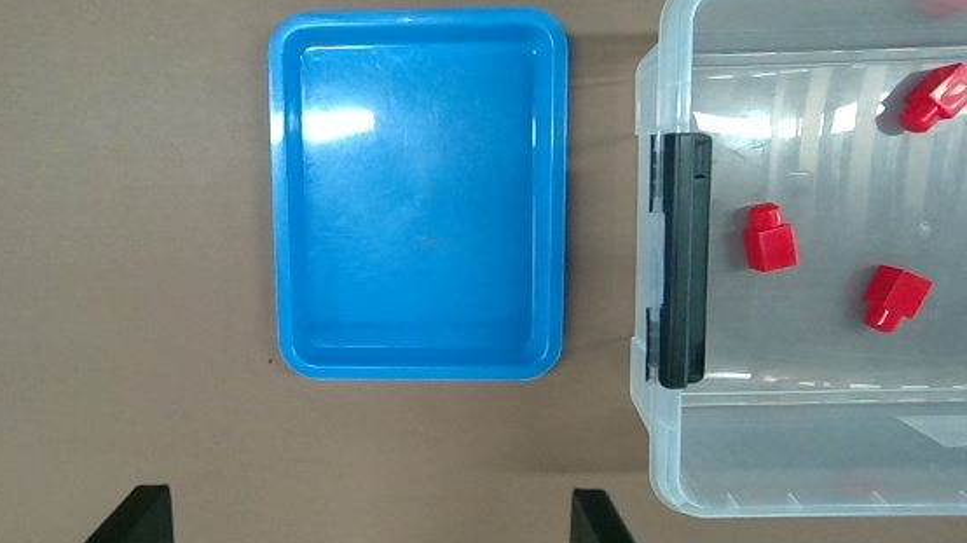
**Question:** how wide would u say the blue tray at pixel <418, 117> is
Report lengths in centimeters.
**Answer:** It's about 27 cm across.

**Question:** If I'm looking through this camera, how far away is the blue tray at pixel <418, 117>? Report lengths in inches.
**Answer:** Close to 25 in.

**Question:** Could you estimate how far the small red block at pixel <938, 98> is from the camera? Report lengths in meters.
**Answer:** Depth: 0.57 m.

